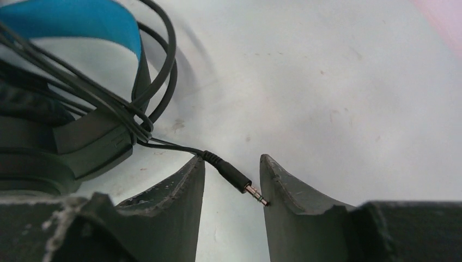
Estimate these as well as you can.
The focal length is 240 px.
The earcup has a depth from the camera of 4.9 inches.
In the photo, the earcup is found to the left of the gripper.
